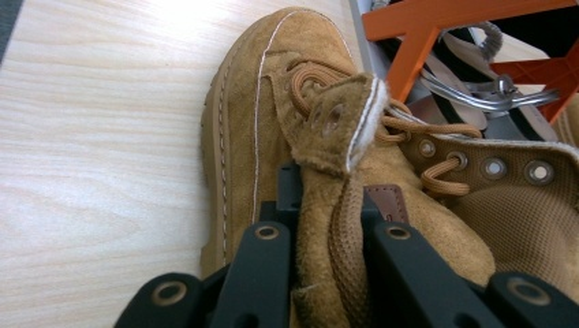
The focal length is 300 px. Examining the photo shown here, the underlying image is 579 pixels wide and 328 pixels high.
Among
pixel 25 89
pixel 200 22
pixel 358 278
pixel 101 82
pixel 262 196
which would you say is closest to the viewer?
pixel 358 278

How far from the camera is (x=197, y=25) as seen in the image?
24.9cm

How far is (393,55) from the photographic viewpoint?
32.8cm

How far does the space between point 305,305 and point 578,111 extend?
0.534m

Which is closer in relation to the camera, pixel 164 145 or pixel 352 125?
pixel 352 125

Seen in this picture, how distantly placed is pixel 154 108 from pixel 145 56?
0.044m

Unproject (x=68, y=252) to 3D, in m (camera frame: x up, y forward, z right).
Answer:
(-0.047, 0.157, -0.118)

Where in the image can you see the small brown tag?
[387, 202]

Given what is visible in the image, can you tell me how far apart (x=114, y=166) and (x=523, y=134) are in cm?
38.1

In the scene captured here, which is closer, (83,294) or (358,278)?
(358,278)

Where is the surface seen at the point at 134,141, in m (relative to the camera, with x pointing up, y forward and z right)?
(0.015, 0.194, -0.102)

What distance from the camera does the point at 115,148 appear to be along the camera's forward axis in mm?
187

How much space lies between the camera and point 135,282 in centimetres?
16.6

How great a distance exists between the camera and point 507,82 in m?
0.252

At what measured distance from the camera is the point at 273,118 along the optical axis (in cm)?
14.9

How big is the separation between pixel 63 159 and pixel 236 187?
10.8 cm

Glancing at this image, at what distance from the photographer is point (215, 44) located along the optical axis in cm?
25.0

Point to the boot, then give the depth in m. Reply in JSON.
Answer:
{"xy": [273, 137], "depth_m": 0.143}

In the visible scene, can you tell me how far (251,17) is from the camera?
11.01 inches
